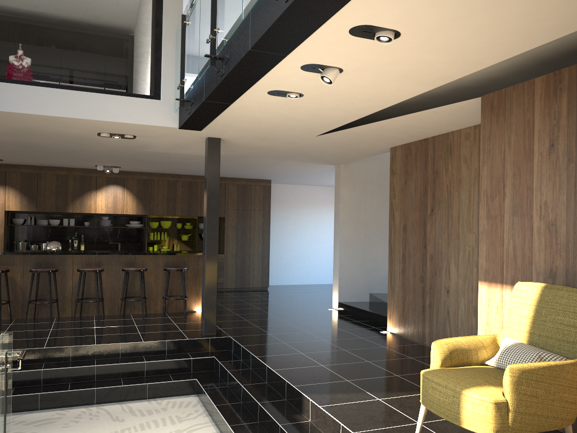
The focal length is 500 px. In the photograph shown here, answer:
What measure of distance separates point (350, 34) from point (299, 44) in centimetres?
36

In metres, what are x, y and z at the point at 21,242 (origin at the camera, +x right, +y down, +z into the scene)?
(-5.70, 0.40, 10.64)

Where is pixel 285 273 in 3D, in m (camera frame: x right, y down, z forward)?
(-0.08, 1.35, 13.37)

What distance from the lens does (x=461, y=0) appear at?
8.80ft

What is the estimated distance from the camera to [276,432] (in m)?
4.23

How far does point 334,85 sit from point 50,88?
342cm

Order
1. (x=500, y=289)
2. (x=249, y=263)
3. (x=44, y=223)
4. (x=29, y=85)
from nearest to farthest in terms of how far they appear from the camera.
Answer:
(x=500, y=289) < (x=29, y=85) < (x=44, y=223) < (x=249, y=263)

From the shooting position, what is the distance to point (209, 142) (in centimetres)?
679

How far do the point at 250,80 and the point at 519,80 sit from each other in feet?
9.26

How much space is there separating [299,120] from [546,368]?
364 centimetres

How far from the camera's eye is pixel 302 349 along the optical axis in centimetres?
607

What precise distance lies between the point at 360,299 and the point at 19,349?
5.67 metres

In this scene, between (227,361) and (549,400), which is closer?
(549,400)

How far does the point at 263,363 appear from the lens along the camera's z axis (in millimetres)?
5428

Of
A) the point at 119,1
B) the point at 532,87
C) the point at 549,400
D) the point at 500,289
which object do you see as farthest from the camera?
the point at 119,1

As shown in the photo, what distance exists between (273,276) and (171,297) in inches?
195

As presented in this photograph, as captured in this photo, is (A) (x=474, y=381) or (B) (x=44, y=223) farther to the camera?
(B) (x=44, y=223)

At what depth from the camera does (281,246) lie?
13.3 metres

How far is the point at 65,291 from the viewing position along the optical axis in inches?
313

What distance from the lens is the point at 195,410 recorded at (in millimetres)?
5466

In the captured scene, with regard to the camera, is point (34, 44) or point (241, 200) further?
point (34, 44)

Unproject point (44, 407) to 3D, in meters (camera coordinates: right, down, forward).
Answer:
(-2.63, 1.99, 5.39)

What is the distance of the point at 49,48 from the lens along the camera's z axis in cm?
2683
